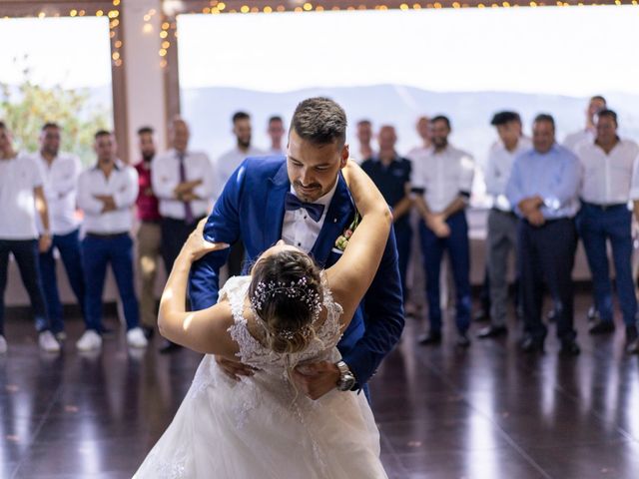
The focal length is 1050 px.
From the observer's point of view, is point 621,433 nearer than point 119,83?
Yes

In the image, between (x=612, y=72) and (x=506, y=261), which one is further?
(x=612, y=72)

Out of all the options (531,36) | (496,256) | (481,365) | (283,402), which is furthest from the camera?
(531,36)

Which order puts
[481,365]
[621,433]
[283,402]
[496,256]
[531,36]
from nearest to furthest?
[283,402] < [621,433] < [481,365] < [496,256] < [531,36]

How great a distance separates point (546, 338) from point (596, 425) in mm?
2237

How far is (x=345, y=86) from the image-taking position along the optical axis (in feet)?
31.1

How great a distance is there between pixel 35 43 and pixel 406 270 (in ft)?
12.2

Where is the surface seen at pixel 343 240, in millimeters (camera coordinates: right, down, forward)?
(55, 3, 2363)

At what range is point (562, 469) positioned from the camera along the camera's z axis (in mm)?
4227

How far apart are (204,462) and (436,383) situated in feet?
12.1

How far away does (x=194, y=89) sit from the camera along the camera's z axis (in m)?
8.97

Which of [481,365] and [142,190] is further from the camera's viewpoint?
[142,190]

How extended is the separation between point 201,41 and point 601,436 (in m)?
5.50

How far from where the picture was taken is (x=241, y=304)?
2.13 meters

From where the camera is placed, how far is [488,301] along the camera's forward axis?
8039 millimetres

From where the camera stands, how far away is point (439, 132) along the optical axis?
7.30 metres

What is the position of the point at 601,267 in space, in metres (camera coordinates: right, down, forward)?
(1.92, 0.19, 7.15)

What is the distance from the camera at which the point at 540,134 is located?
21.4 feet

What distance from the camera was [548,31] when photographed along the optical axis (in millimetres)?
9453

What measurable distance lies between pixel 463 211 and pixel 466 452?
9.37ft

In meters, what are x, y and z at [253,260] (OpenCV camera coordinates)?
(-0.15, 0.05, 2.35)

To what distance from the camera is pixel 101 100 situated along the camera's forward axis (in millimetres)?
8852

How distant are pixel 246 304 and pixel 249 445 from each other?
13.3 inches
